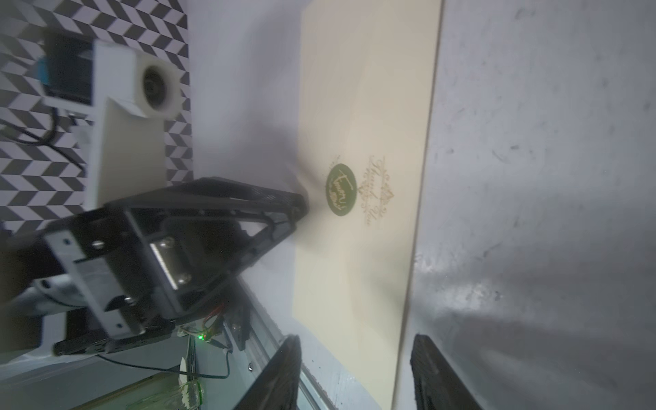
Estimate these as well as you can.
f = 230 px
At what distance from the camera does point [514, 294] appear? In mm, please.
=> 80 millimetres
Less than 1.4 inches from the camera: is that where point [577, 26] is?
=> No
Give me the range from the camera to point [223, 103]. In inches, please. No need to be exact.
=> 12 inches
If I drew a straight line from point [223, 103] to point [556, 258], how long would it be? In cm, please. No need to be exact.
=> 35 centimetres
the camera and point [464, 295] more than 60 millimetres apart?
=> Yes
